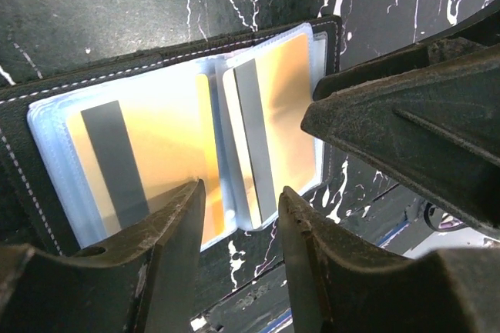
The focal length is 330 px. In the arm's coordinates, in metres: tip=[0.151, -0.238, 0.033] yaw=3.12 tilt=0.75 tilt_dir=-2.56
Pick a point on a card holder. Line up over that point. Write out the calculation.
Card holder: pixel (4, 102)
Going straight down, the gripper lands at: (222, 178)
Error right in the image ≈ -0.074 m
Error up in the image ≈ 0.051 m
Image right, in the arm's axes = (cos(yaw), sin(yaw)) = (cos(3.12), sin(3.12)) = (-1.000, 0.022)
Image up, in the arm's axes = (-sin(yaw), cos(yaw)) = (-0.022, -1.000)
Move = error right × image right + error up × image up = -0.074 × (-1.000, 0.022) + 0.051 × (-0.022, -1.000) = (0.073, -0.053) m
Goal = tip + move = (0.151, -0.238) + (0.073, -0.053) = (0.224, -0.291) m
Length of the move = √(0.073² + (-0.053)²) = 0.090 m
Lined up before the move (within 0.02 m)? 0.090 ≥ 0.02, so no
